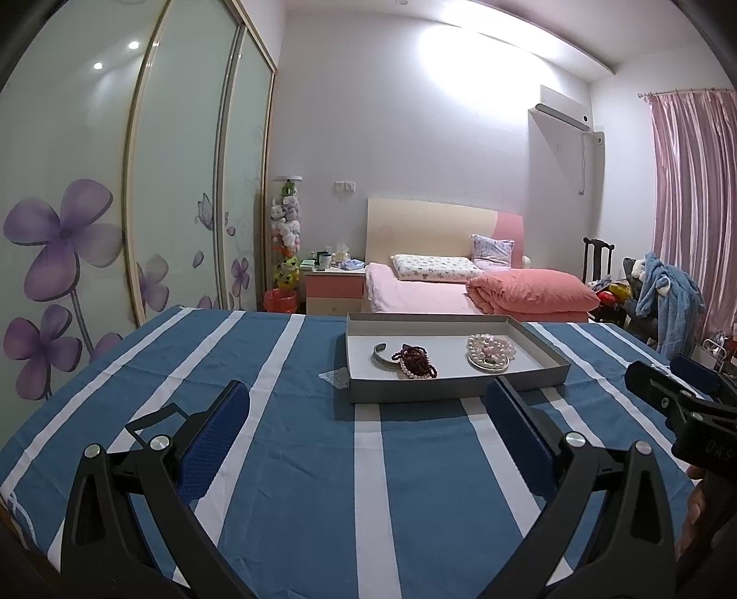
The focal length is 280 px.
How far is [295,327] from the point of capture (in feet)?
1.568

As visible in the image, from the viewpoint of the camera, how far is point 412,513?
0.167 metres

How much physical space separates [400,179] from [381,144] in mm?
332

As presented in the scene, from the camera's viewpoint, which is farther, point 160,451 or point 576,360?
point 576,360

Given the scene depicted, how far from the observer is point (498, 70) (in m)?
1.792

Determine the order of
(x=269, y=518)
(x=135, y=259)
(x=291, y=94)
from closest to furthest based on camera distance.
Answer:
(x=269, y=518), (x=135, y=259), (x=291, y=94)

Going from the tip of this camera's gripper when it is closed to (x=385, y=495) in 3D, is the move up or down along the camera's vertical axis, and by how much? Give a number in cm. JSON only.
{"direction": "down", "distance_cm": 11.9}

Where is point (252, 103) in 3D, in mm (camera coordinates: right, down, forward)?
(-789, -1344, 1498)

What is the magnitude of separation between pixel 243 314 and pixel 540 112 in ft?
9.786

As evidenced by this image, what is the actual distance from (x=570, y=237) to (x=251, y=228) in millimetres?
2927

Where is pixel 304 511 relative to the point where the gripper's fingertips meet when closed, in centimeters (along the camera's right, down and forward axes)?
(-4.6, 12.3, 3.3)

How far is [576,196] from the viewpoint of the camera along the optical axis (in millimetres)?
2184

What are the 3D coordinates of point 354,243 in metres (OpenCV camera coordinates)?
(-0.100, -0.448, 2.256)

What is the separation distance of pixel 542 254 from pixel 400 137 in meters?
1.697

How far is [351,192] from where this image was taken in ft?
7.000

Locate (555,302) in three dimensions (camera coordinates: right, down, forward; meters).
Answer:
(0.926, 0.015, 1.178)

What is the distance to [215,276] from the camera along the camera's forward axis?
141.1 centimetres

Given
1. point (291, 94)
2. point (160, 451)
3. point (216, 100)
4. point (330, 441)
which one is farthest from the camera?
point (291, 94)

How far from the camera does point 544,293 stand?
46.85 inches

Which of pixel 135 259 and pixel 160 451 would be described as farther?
pixel 135 259

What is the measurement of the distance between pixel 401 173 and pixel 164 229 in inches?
69.98

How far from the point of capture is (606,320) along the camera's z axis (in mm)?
1744

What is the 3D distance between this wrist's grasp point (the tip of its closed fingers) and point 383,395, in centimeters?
17.9

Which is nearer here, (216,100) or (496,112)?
(216,100)

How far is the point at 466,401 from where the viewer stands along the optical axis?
0.305m

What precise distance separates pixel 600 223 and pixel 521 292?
2.084 metres

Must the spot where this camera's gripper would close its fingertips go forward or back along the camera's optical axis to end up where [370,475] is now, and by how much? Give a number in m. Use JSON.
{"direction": "forward", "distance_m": 0.074}
